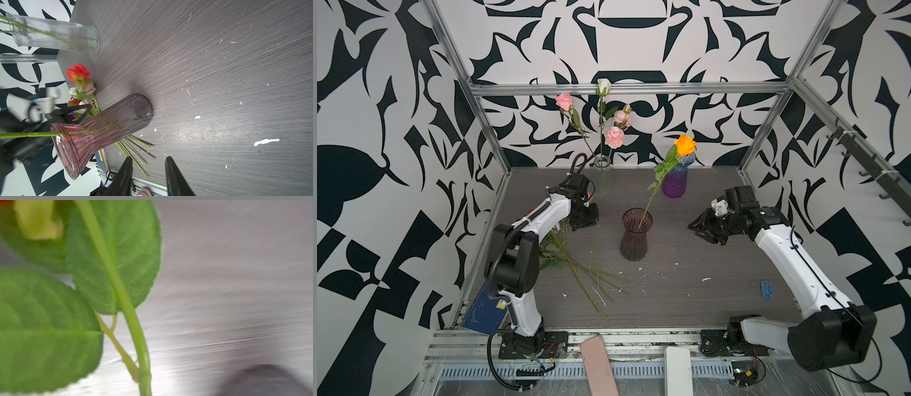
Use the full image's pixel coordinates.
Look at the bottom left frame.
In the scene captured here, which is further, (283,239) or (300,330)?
(300,330)

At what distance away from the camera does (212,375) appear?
20.9cm

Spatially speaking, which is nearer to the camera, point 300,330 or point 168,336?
point 168,336

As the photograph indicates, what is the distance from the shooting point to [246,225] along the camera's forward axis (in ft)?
0.625

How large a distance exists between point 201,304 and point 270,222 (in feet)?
0.298

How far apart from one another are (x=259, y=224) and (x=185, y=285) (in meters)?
0.083

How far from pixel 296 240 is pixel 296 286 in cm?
4.2

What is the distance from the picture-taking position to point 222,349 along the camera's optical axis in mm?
207

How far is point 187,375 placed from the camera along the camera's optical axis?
19.7 cm

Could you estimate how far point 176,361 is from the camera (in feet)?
0.620

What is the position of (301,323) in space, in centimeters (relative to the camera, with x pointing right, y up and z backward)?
(15.7, -2.6, -24.5)

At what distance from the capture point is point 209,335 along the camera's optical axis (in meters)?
0.198

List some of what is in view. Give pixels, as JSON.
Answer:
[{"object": "red rose", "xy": [108, 259]}]

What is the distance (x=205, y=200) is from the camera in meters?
0.171

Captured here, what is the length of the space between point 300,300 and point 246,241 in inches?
3.81

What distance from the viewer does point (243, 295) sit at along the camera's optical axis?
0.204 m

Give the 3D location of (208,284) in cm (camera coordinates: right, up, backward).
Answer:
(4.3, 1.0, -18.7)
